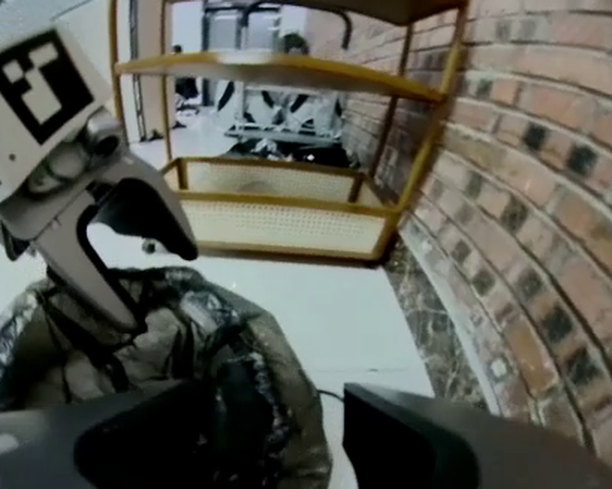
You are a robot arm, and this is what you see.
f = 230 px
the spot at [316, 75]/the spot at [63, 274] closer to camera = the spot at [63, 274]
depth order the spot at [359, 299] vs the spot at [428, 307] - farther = the spot at [359, 299]
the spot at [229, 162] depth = 27.7 inches
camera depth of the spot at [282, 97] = 44.7 inches
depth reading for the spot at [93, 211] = 4.4 inches
